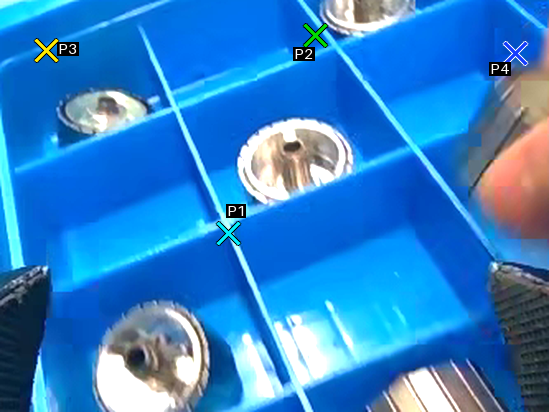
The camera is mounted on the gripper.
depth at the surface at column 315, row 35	0.22 meters
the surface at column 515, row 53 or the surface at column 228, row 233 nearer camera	the surface at column 228, row 233
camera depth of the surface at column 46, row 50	0.22 meters
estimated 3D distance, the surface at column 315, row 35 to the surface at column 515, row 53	0.06 meters
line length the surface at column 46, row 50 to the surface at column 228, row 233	0.10 meters
